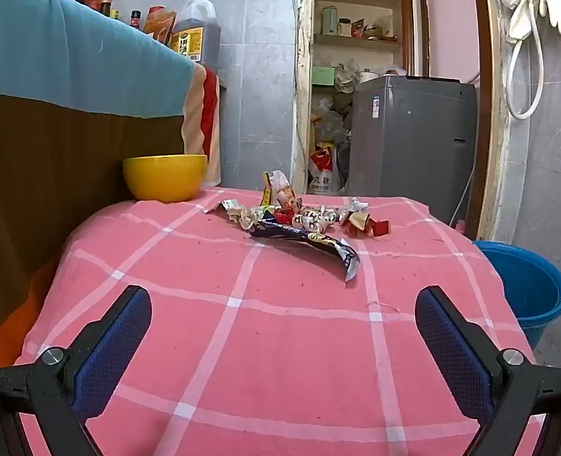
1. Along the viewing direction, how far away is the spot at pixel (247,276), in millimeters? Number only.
254
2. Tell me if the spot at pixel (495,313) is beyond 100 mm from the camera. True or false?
True
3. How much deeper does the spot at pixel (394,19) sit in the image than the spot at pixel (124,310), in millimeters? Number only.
1716
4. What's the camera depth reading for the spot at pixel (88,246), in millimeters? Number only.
254
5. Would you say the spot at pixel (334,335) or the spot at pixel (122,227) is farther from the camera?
spot at pixel (122,227)
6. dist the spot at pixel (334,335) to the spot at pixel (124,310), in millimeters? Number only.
141
